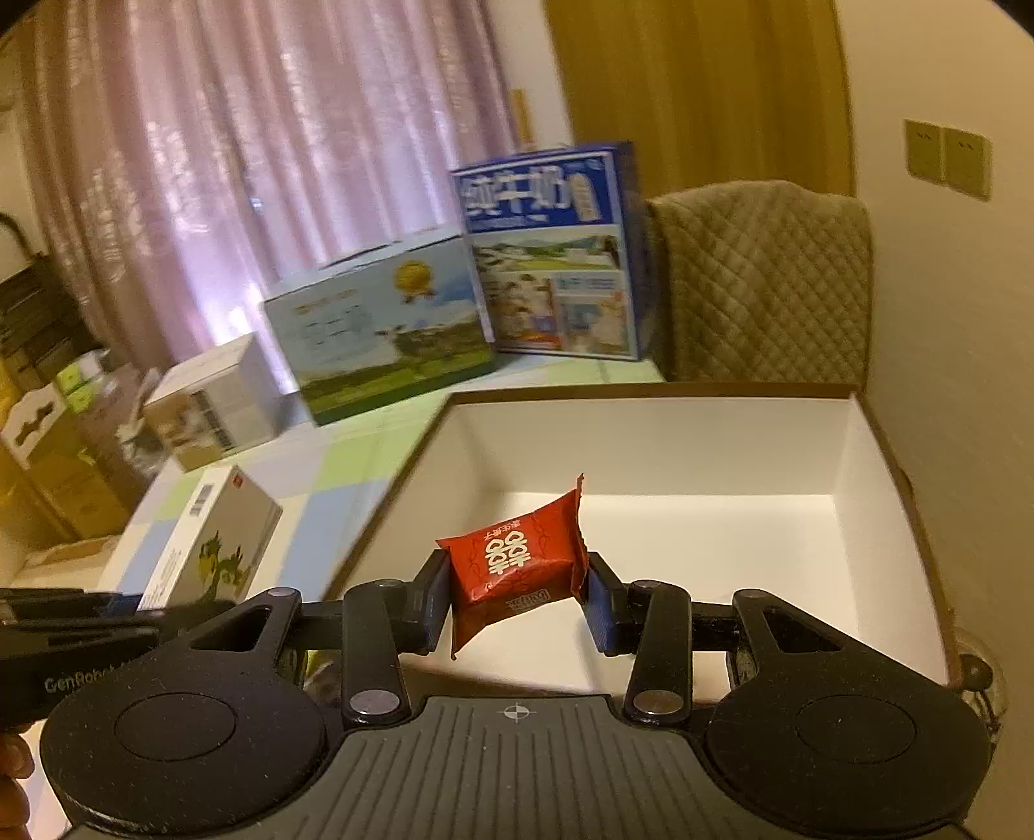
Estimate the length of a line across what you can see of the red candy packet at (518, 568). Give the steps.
True size ≈ 2.6 cm
Endpoints: (498, 523), (535, 606)
Size in pixels = sqrt((535 - 498)^2 + (606 - 523)^2) = 91 px
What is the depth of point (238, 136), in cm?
110.6
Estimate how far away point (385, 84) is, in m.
1.108
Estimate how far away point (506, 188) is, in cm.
53.5
